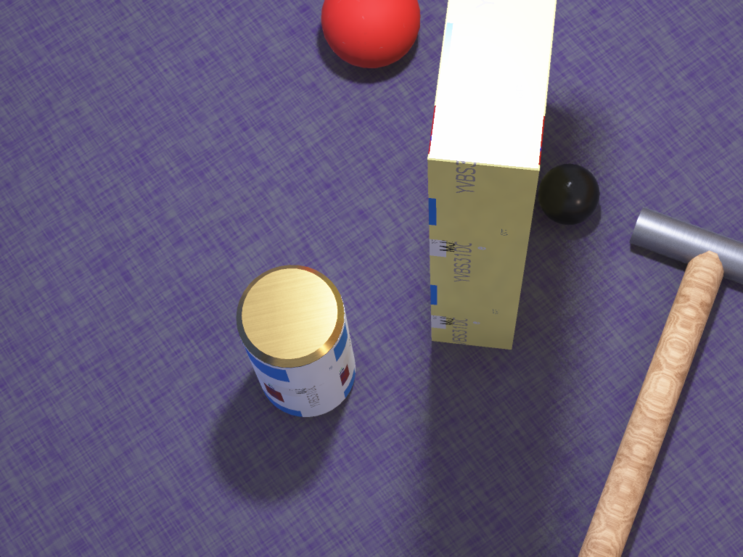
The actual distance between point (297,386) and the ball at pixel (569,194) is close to 23 cm.
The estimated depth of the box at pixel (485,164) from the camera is 67 cm.
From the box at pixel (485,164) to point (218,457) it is 34 cm.
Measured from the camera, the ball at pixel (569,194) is 93 cm away.
